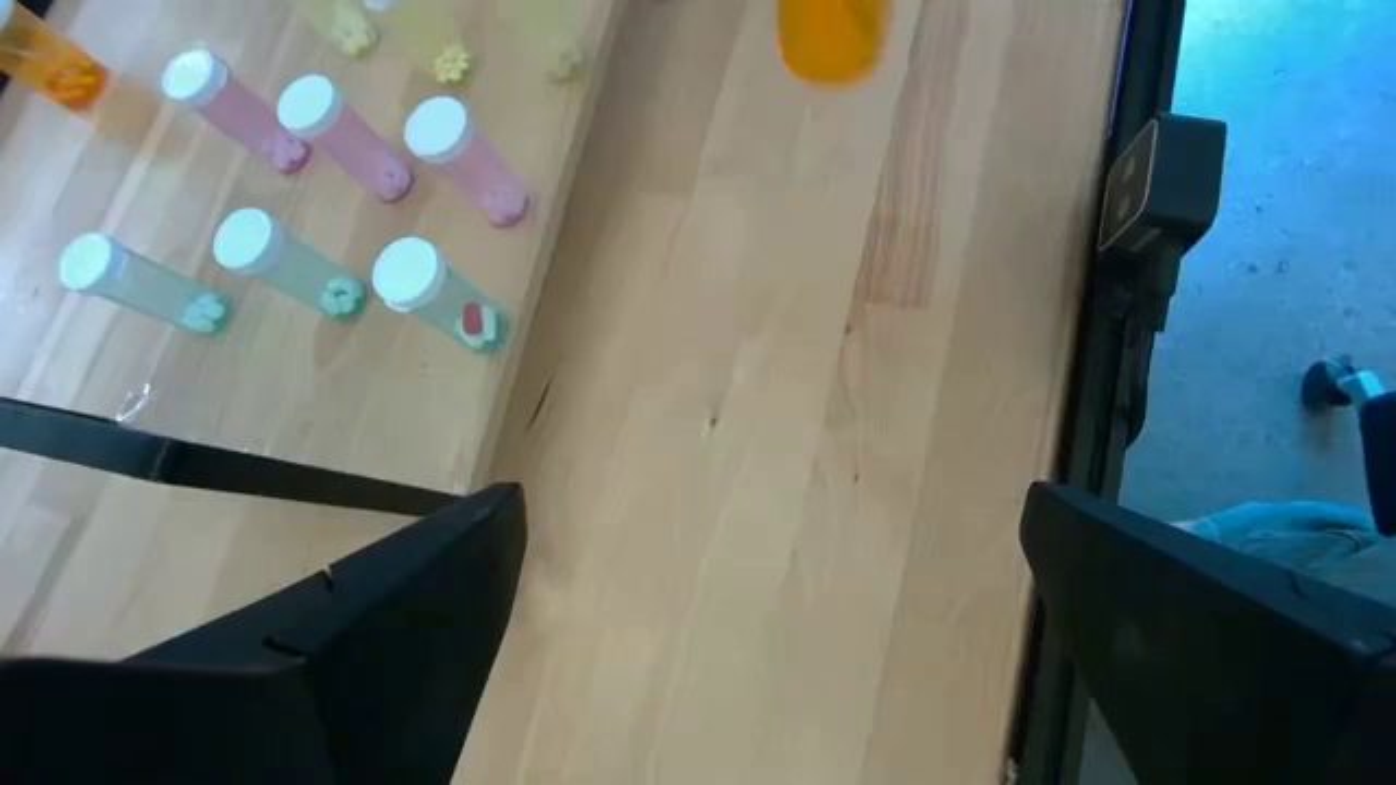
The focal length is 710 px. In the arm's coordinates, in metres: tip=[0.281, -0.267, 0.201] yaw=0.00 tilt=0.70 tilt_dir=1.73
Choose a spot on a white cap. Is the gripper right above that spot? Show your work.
White cap: at (408, 269)
Spot straight below the gripper: (794, 601)
Gap right in the image ≈ -0.134 m
Gap up in the image ≈ 0.113 m
Image right, in the arm's axes = (cos(yaw), sin(yaw)) = (cos(0.00), sin(0.00)) = (1.000, 0.000)
Image up, in the arm's axes = (-sin(yaw), cos(yaw)) = (0.000, 1.000)
Move = gap right · image right + gap up · image up = -0.134 · (1.000, 0.000) + 0.113 · (0.000, 1.000) = (-0.134, 0.113) m
Goal = tip + move = (0.281, -0.267) + (-0.134, 0.113) = (0.147, -0.154) m
Distance to move = √((-0.134)² + 0.113²) = 0.175 m
Lined up (within 0.02 m)? 0.175 ≥ 0.02, so no
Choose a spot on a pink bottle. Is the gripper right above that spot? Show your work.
Pink bottle: at (317, 118)
Spot straight below the gripper: (794, 601)
Gap right in the image ≈ -0.184 m
Gap up in the image ≈ 0.187 m
Image right, in the arm's axes = (cos(yaw), sin(yaw)) = (cos(0.00), sin(0.00)) = (1.000, 0.000)
Image up, in the arm's axes = (-sin(yaw), cos(yaw)) = (0.000, 1.000)
Move = gap right · image right + gap up · image up = -0.184 · (1.000, 0.000) + 0.187 · (0.000, 1.000) = (-0.184, 0.187) m
Goal = tip + move = (0.281, -0.267) + (-0.184, 0.187) = (0.097, -0.080) m
Distance to move = √((-0.184)² + 0.187²) = 0.262 m
Lined up (within 0.02 m)? 0.262 ≥ 0.02, so no
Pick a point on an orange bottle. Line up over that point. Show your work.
Orange bottle: at (812, 42)
Spot straight below the gripper: (794, 601)
Gap right in the image ≈ 0.024 m
Gap up in the image ≈ 0.289 m
Image right, in the arm's axes = (cos(yaw), sin(yaw)) = (cos(0.00), sin(0.00)) = (1.000, 0.000)
Image up, in the arm's axes = (-sin(yaw), cos(yaw)) = (0.000, 1.000)
Move = gap right · image right + gap up · image up = 0.024 · (1.000, 0.000) + 0.289 · (0.000, 1.000) = (0.024, 0.289) m
Goal = tip + move = (0.281, -0.267) + (0.024, 0.289) = (0.305, 0.022) m
Distance to move = √(0.024² + 0.289²) = 0.290 m
Lined up already (within 0.02 m)? 0.290 ≥ 0.02, so no
